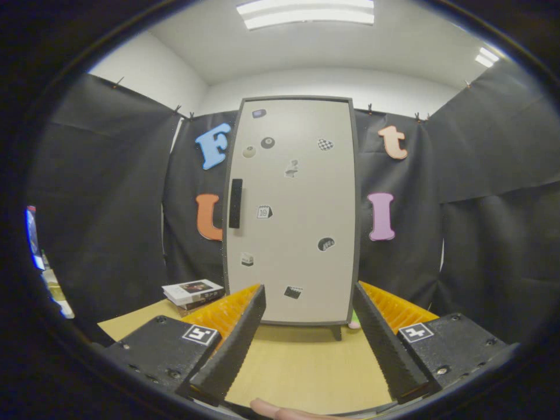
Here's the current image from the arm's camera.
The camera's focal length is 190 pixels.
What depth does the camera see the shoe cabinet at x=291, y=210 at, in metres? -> Maybe 0.504 m.
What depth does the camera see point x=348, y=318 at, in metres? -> Maybe 0.465 m.
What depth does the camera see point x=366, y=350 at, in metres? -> Maybe 0.382 m.
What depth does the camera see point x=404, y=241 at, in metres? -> Maybe 0.905 m.
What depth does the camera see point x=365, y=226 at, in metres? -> Maybe 0.951 m.
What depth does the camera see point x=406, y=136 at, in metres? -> Maybe 0.956 m.
